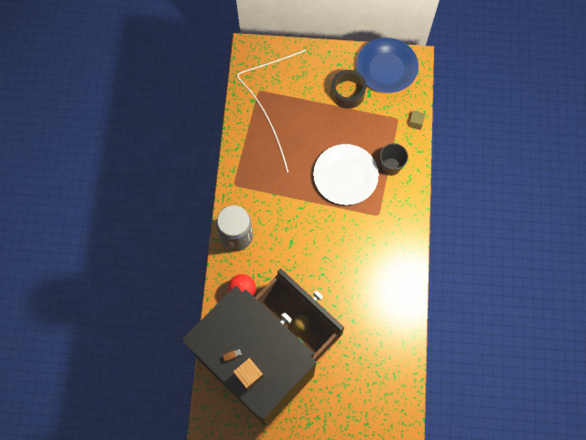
Prompt: Is it the block at pixel (417, 120) or the point at (53, 323) that's closer to the camera?
Response: the block at pixel (417, 120)

Prompt: Depth to the cup at pixel (393, 159), please.
Response: roughly 218 centimeters

Prompt: Distance between the block at pixel (417, 120) and the point at (450, 251) please
Response: roughly 74 centimeters

Prompt: Tell me how far it is between the cup at pixel (393, 159) and the ball at pixel (301, 323).
Response: roughly 53 centimeters

Prompt: Give me the depth of the ball at pixel (301, 323).
Response: roughly 198 centimeters

Prompt: The point at (341, 148) and the point at (450, 251): how much farther off is the second one?
Response: roughly 60 centimeters

